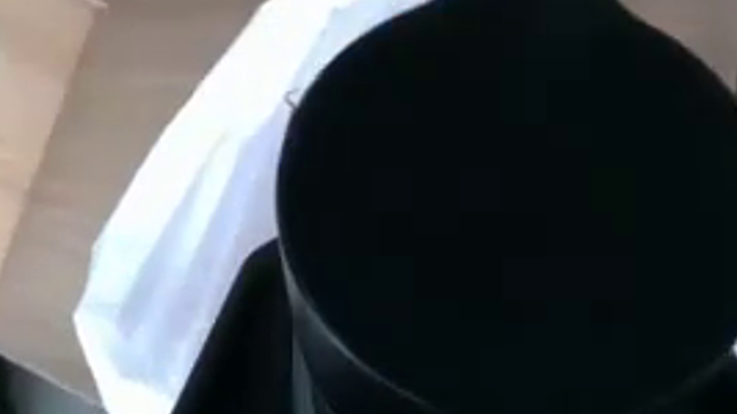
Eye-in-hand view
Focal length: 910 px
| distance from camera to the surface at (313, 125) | 2.6in |
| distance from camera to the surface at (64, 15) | 32.7in |
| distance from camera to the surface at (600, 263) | 2.5in |
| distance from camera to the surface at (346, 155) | 2.6in |
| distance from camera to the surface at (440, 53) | 2.7in |
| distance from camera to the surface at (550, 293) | 2.4in |
